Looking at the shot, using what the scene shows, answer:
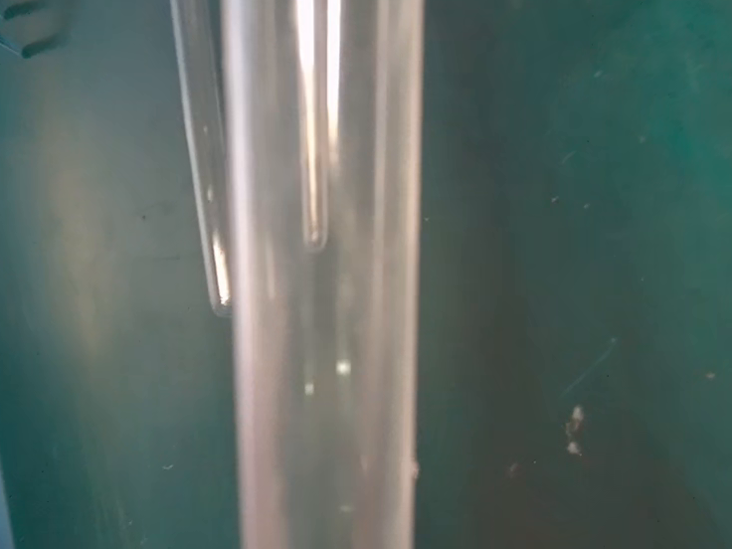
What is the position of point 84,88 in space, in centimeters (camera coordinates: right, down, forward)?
(-14.9, -9.0, 34.0)

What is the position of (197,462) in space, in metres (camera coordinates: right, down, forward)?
(-0.081, 0.084, 0.312)

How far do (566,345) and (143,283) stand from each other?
21.8 centimetres

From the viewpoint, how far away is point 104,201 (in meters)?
0.341

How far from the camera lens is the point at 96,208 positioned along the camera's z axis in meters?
0.348

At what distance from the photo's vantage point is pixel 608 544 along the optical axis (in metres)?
0.180

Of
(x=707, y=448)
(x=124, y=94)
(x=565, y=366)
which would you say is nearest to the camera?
(x=707, y=448)

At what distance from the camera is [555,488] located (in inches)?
7.43

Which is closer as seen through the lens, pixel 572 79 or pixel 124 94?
pixel 572 79

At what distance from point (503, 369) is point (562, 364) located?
0.060 feet

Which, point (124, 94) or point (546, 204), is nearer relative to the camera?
point (546, 204)

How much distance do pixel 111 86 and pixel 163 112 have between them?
0.162 ft

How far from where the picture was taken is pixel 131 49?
30.5 centimetres

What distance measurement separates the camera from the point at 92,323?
0.368 meters

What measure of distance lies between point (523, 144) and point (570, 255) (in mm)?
30

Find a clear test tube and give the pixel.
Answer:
(326, 247)

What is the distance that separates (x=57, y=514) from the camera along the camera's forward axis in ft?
1.437

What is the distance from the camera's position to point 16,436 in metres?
0.477
